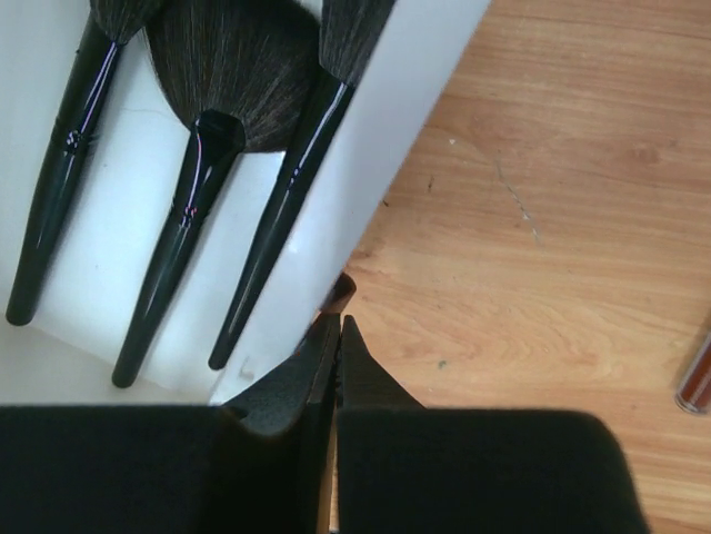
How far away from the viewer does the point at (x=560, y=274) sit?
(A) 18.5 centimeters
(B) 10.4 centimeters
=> A
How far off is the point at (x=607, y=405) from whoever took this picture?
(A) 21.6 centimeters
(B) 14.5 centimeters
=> A
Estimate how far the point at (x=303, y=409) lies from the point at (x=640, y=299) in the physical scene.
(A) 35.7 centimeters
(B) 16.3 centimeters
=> B
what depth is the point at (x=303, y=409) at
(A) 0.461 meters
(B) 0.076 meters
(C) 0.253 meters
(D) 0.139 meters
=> B
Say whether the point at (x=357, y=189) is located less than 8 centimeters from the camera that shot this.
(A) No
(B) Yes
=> A
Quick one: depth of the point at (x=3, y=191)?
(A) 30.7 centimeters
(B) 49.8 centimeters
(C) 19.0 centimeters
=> C
